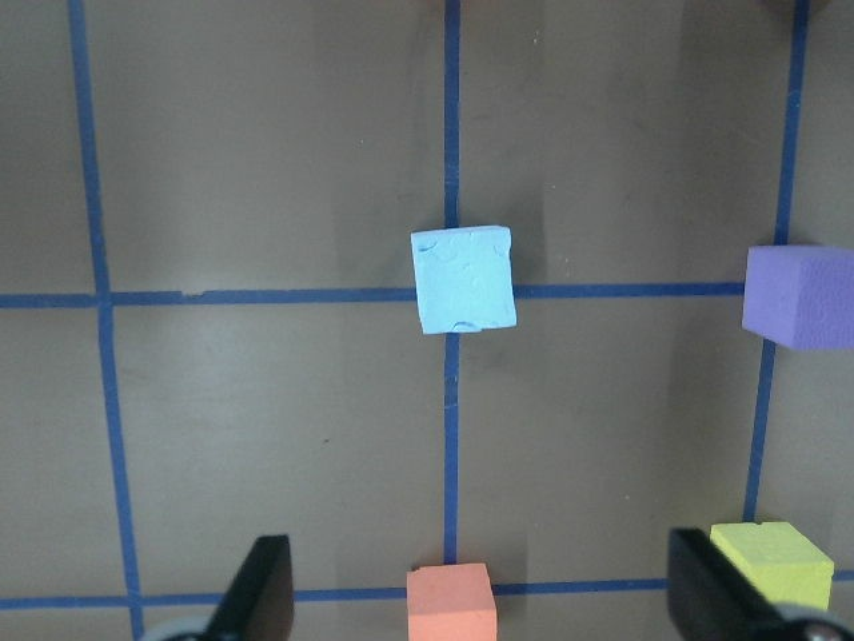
the blue block at (463, 283) real width (inches): 2
camera depth of the purple cube at (798, 287) (inches): 15
more distant of the orange cube at (449, 597) / the blue block at (463, 283): orange cube
